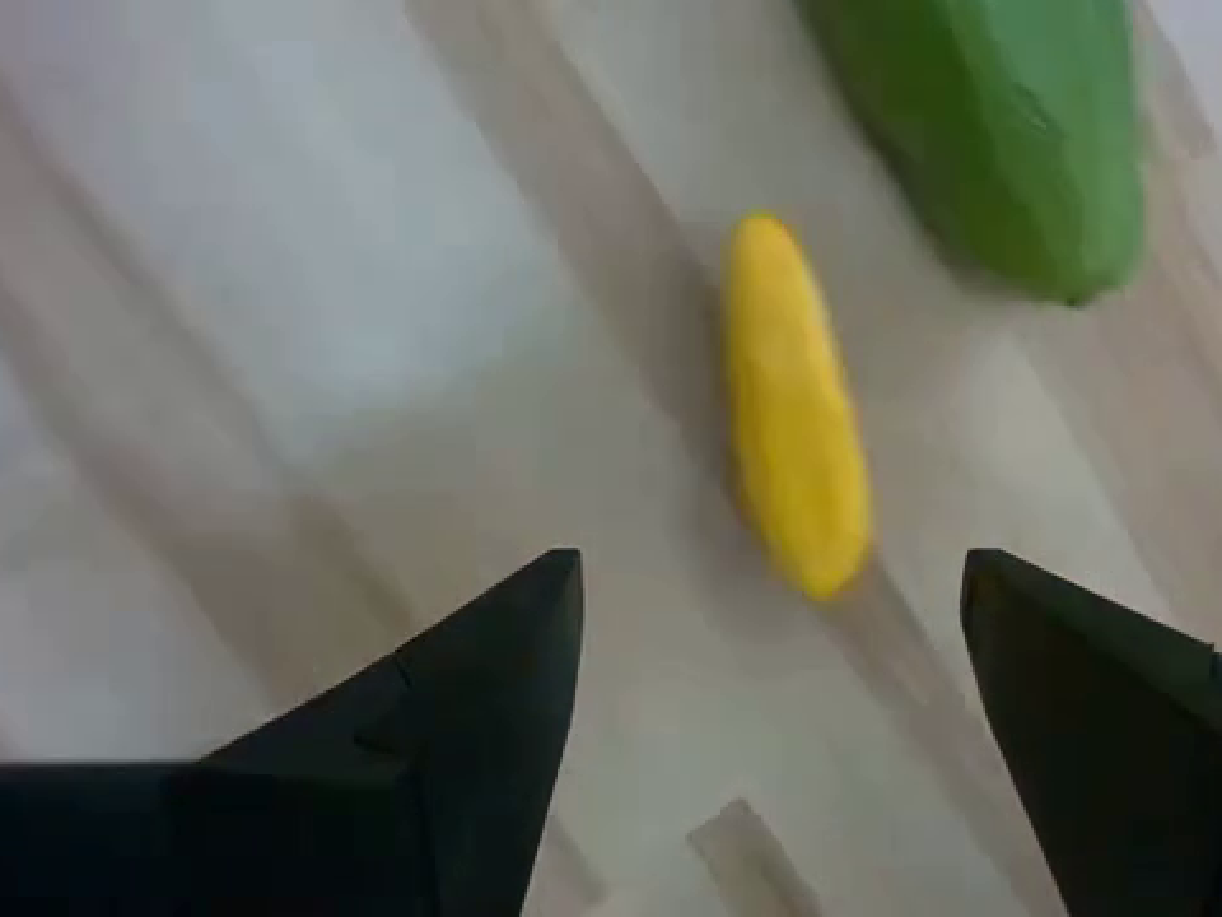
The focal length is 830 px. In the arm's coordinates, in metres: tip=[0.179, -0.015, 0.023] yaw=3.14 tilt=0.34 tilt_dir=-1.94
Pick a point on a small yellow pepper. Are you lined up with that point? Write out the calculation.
Small yellow pepper: pixel (795, 406)
Spot straight below the gripper: (747, 548)
Error right in the picture ≈ 0.006 m
Error up in the picture ≈ 0.025 m
Picture right, in the arm's axes = (cos(yaw), sin(yaw)) = (cos(3.14), sin(3.14)) = (-1.000, 0.002)
Picture up, in the arm's axes = (-sin(yaw), cos(yaw)) = (-0.002, -1.000)
Move = error right × picture right + error up × picture up = 0.006 × (-1.000, 0.002) + 0.025 × (-0.002, -1.000) = (-0.006, -0.025) m
Goal = tip + move = (0.179, -0.015) + (-0.006, -0.025) = (0.173, -0.040) m
Distance to move = √((-0.006)² + (-0.025)²) = 0.026 m
Lined up (within 0.02 m)? 0.026 ≥ 0.02, so no
